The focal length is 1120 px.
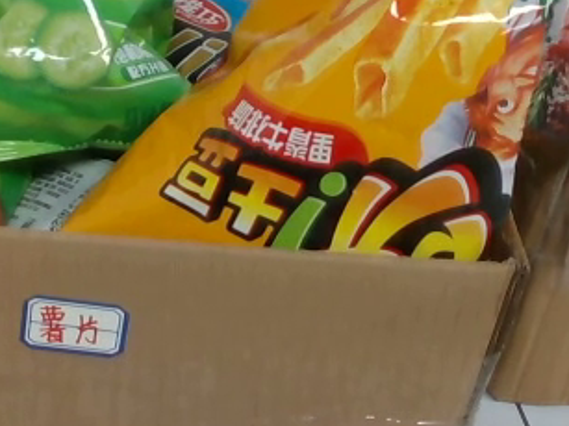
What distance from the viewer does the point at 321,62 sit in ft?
1.28

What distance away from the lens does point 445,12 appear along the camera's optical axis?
39.5 cm

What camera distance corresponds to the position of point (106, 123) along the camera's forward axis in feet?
1.41

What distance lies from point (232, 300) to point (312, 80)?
0.08m

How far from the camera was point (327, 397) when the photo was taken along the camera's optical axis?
0.42 metres

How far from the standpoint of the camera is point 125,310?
386 millimetres

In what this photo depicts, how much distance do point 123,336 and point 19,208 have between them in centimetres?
8.2

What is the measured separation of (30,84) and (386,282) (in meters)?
0.15

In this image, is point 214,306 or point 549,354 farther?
point 549,354

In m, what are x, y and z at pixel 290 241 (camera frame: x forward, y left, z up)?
(0.395, -0.002, -0.010)

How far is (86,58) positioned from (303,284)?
0.394 feet

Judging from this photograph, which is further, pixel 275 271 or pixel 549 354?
pixel 549 354

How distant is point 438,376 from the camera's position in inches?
16.32

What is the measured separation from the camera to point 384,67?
0.39 meters

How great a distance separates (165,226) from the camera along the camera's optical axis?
0.40m

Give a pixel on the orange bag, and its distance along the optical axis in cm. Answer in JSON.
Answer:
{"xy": [391, 60], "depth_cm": 39.0}

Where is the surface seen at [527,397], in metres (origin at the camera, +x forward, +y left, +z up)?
(0.546, -0.118, -0.090)
